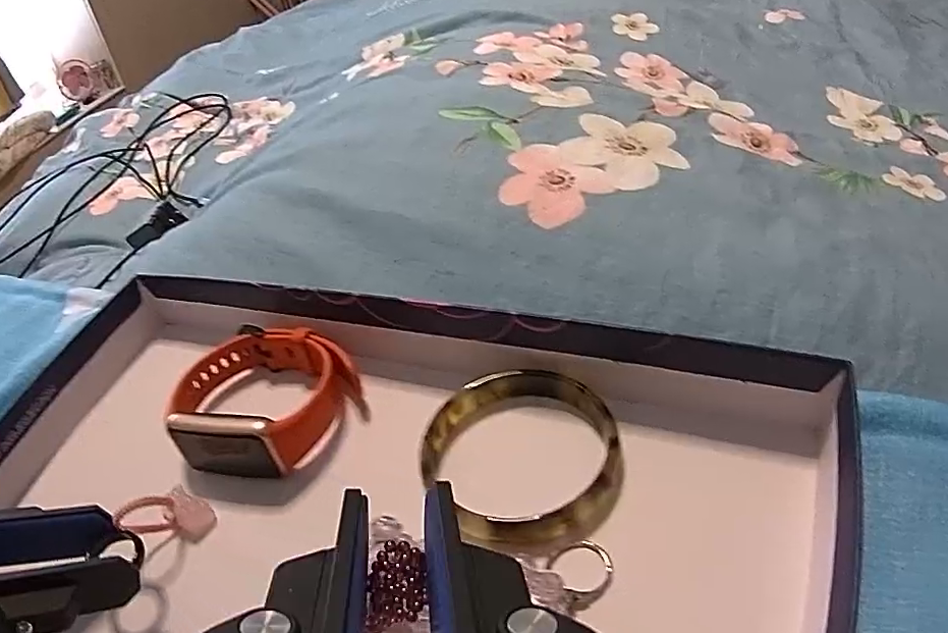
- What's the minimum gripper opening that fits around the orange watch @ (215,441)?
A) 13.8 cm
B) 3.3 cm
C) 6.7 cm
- C
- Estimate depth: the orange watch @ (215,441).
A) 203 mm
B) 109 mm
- A
